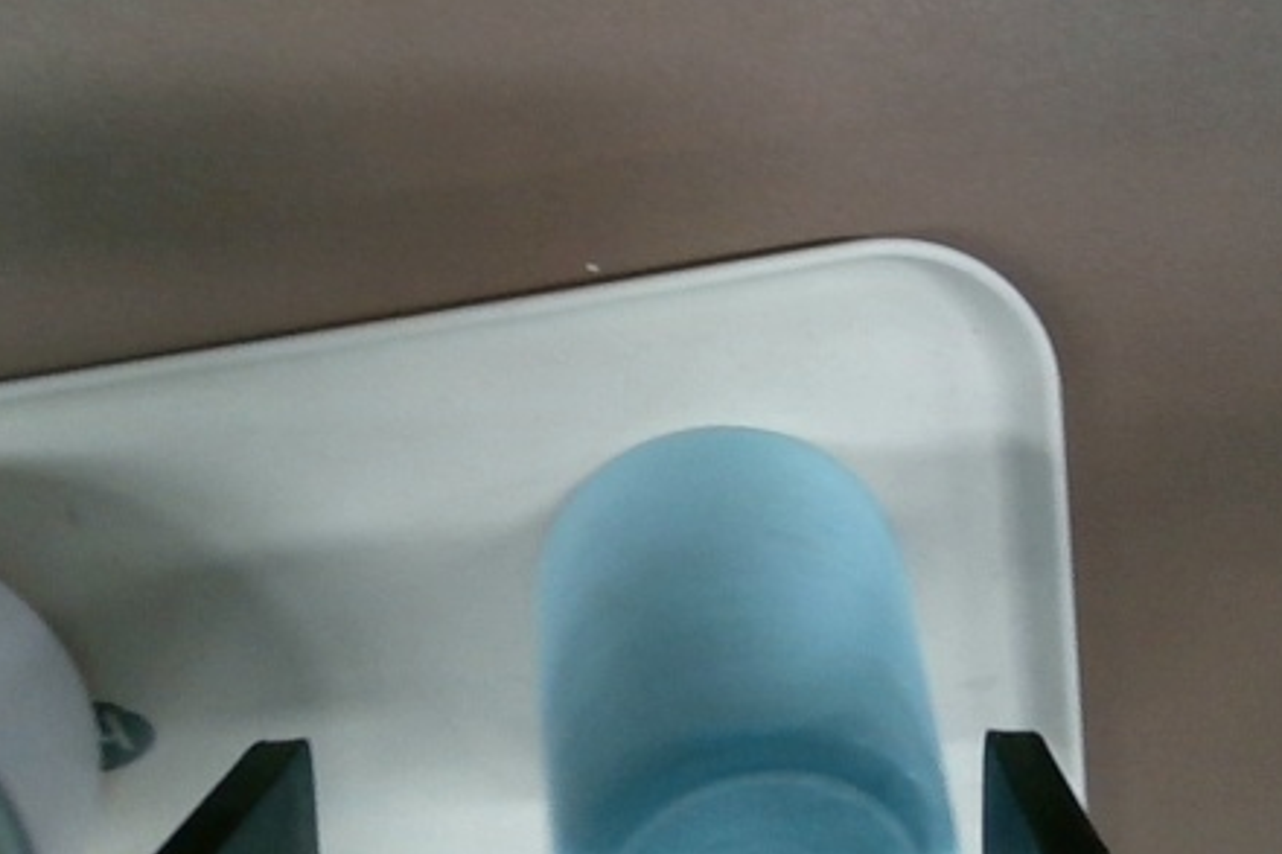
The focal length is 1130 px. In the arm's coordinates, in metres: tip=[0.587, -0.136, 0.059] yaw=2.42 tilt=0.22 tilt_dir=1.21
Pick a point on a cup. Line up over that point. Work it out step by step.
Cup: at (741, 738)
Where the gripper would land: (654, 757)
Offset right in the image ~ 0.012 m
Offset up in the image ~ 0.016 m
Image right, in the arm's axes = (cos(yaw), sin(yaw)) = (cos(2.42), sin(2.42)) = (-0.751, 0.661)
Image up, in the arm's axes = (-sin(yaw), cos(yaw)) = (-0.661, -0.751)
Move = offset right * image right + offset up * image up = 0.012 * (-0.751, 0.661) + 0.016 * (-0.661, -0.751) = (-0.020, -0.004) m
New position = tip + move = (0.587, -0.136) + (-0.020, -0.004) = (0.567, -0.140) m
Length of the move = sqrt((-0.020)**2 + (-0.004)**2) = 0.02040 m
Lined up to begin with (within 0.02 m)? 0.02040 >= 0.02, so no
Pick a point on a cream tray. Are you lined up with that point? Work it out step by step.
Cream tray: at (365, 464)
Where the gripper would land: (654, 757)
Offset right in the image ~ -0.053 m
Offset up in the image ~ 0.021 m
Image right, in the arm's axes = (cos(yaw), sin(yaw)) = (cos(2.42), sin(2.42)) = (-0.751, 0.661)
Image up, in the arm's axes = (-sin(yaw), cos(yaw)) = (-0.661, -0.751)
Move = offset right * image right + offset up * image up = -0.053 * (-0.751, 0.661) + 0.021 * (-0.661, -0.751) = (0.026, -0.051) m
New position = tip + move = (0.587, -0.136) + (0.026, -0.051) = (0.613, -0.187) m
Length of the move = sqrt(0.026**2 + (-0.051)**2) = 0.057 m
Lined up (within 0.02 m)? 0.057 >= 0.02, so no
